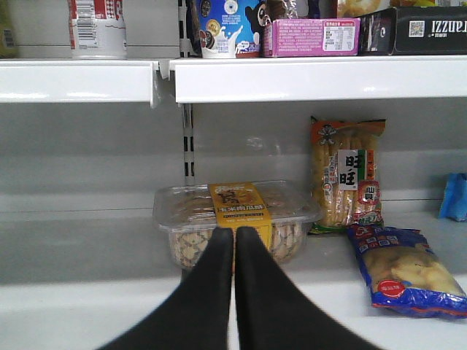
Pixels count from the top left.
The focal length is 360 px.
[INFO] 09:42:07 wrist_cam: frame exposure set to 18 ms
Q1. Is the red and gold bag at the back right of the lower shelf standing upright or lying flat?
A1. Standing upright

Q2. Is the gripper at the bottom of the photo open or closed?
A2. The gripper looks closed, with its dark fingers together.

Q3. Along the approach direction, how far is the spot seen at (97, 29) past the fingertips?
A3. Around 26.4 centimetres

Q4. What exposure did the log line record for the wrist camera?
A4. 18 ms

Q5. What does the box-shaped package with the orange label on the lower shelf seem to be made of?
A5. It seems to be made of clear plastic.

